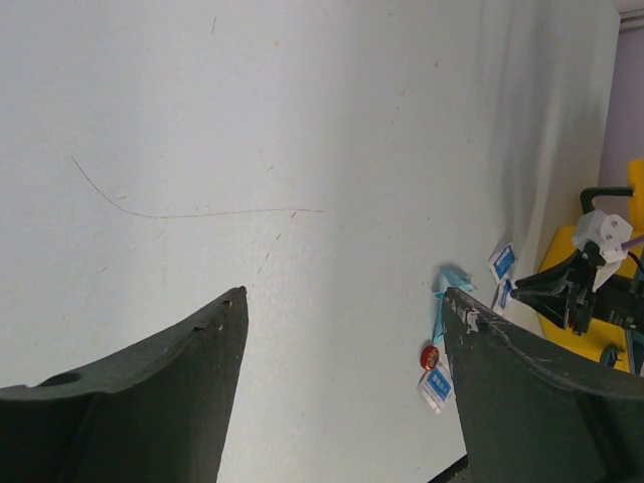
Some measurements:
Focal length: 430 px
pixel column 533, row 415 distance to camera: 7.4 cm
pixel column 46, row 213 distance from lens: 21.1 cm
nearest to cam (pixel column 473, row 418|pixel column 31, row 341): pixel column 473, row 418
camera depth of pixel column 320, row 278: 33.7 cm
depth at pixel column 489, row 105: 47.6 cm
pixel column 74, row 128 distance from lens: 21.4 cm
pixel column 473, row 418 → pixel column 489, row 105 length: 44.4 cm
